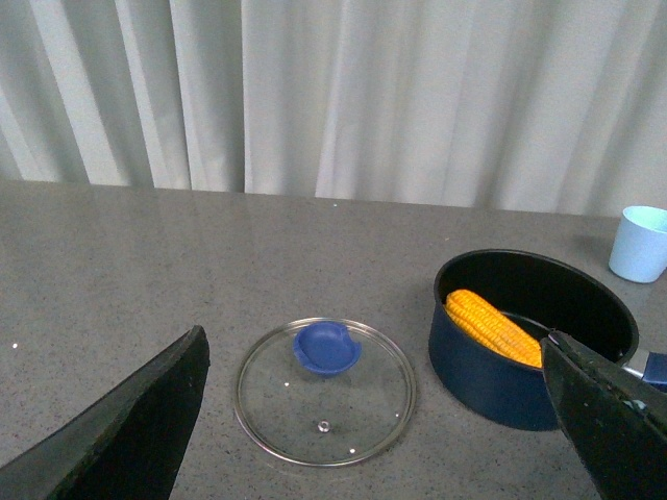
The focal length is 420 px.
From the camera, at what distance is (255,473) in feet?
1.032

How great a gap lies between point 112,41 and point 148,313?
17.86 inches

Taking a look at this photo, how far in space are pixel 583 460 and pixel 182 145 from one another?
744 mm

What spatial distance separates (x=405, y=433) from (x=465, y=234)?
14.93 inches

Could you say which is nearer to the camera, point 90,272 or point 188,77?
point 90,272

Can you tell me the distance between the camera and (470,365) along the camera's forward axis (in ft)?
1.129

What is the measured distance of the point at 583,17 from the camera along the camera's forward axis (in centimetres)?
55.8

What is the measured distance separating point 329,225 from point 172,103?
326mm

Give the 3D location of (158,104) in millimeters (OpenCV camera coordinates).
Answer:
(-278, -243, 661)

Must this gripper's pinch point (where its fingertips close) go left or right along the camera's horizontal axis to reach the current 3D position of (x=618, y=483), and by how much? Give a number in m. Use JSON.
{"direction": "right", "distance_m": 0.044}

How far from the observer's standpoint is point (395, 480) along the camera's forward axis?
313 mm

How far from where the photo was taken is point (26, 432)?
342 mm

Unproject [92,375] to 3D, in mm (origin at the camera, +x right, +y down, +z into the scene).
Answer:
(-230, 114, 395)

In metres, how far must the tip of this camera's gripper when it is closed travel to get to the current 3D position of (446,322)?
0.275

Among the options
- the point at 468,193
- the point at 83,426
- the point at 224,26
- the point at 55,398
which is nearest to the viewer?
the point at 83,426

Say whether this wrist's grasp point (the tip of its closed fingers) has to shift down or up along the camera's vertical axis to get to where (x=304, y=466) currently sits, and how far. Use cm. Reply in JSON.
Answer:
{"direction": "down", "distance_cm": 14.1}

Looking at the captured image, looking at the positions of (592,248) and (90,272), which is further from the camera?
(592,248)

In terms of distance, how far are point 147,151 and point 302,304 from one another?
42.7cm

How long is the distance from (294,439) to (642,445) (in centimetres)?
30.5

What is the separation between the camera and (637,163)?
0.674 meters

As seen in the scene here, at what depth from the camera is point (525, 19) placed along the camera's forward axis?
58.4 cm

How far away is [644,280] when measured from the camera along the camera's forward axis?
54.7cm

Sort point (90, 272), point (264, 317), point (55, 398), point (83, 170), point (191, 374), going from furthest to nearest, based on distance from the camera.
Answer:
point (83, 170)
point (90, 272)
point (264, 317)
point (55, 398)
point (191, 374)

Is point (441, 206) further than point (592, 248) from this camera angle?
Yes

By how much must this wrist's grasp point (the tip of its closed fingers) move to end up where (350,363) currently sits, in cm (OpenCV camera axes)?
(0.6, 6.8, 24.7)

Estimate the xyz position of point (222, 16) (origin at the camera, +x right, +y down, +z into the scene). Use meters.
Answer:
(-0.163, -0.355, 0.609)

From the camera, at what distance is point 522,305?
0.463 meters
